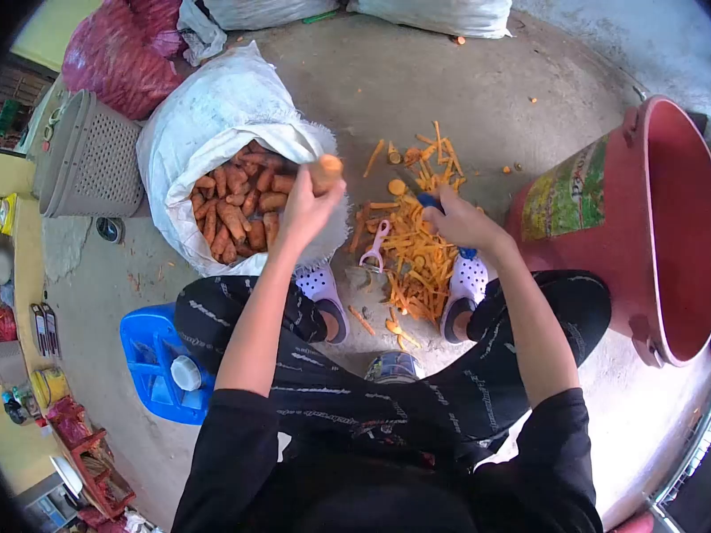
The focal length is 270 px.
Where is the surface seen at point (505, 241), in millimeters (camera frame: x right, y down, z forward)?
(181, -31, 295)

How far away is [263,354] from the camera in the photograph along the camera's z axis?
301 millimetres

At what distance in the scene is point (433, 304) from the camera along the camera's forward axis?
27.93 inches

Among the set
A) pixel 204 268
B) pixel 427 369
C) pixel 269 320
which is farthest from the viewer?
pixel 427 369

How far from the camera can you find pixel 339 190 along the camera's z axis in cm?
37.7

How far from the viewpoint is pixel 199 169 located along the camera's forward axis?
0.529 m

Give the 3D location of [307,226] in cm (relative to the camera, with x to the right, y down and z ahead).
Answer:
(-6.4, -5.3, 35.4)

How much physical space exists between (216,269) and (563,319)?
2.374ft

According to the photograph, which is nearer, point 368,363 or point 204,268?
point 204,268

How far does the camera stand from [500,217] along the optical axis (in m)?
0.680

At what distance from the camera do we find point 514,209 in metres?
0.656

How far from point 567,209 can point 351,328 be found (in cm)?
60.4

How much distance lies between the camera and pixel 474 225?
0.316 metres

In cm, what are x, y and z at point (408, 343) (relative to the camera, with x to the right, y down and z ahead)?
(14.6, 21.5, 72.8)

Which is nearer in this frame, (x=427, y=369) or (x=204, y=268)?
(x=204, y=268)

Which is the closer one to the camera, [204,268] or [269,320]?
[269,320]

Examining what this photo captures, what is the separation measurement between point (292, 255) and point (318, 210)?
72 millimetres

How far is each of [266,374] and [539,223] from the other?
0.557m

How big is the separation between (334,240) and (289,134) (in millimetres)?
283

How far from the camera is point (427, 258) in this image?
0.701m

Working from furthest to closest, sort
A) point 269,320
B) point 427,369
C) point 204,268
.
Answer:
1. point 427,369
2. point 204,268
3. point 269,320

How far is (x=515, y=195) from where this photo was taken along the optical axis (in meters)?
0.664

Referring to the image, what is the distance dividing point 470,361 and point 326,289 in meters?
0.391
